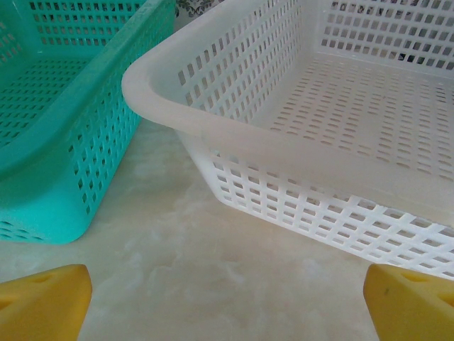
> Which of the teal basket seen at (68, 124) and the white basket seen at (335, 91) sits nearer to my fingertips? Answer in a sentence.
The teal basket is nearest.
